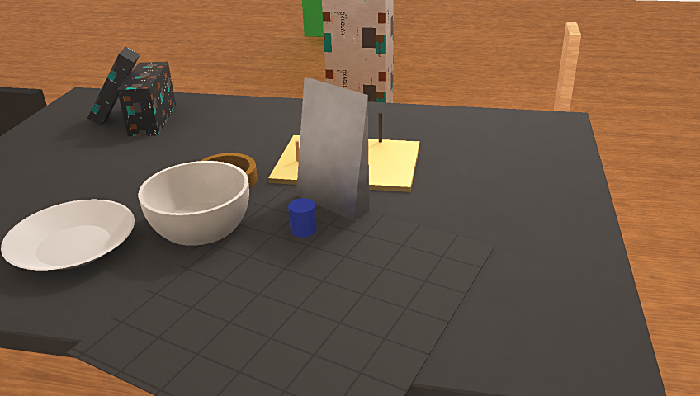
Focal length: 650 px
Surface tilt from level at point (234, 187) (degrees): 73 degrees
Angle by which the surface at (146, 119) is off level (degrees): 90 degrees
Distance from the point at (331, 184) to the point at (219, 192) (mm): 163 mm
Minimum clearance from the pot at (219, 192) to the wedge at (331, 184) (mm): 79 mm
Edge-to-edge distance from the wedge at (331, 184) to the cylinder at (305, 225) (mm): 40 mm
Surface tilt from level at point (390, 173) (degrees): 0 degrees
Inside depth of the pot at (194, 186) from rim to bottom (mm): 55 mm
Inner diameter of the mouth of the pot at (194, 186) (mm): 132 mm
